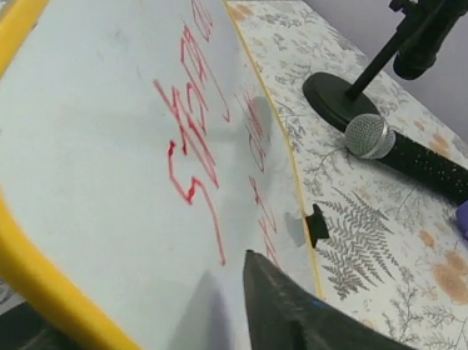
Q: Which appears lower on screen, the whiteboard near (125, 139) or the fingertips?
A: The fingertips
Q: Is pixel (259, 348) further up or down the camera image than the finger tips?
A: Down
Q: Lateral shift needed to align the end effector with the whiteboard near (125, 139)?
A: Left by 1.4cm
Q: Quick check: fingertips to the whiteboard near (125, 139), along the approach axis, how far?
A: 1.4cm
